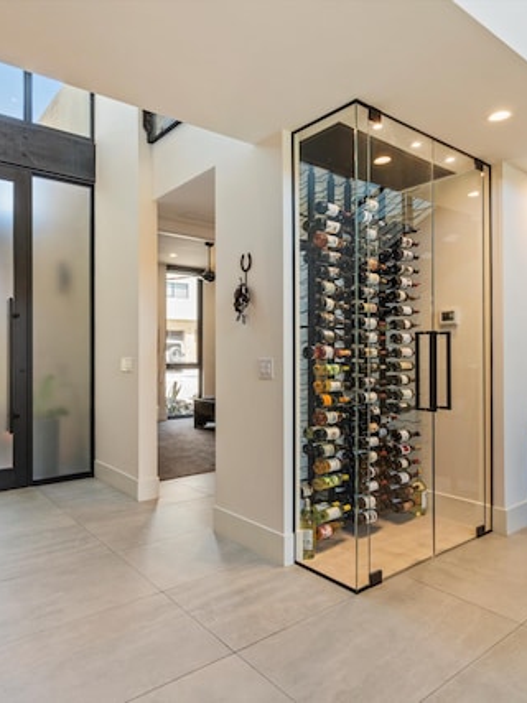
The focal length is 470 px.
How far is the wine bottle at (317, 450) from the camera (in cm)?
280.5
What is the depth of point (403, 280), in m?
3.09
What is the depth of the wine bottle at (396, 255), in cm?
309.1
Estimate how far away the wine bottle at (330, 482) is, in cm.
281.6
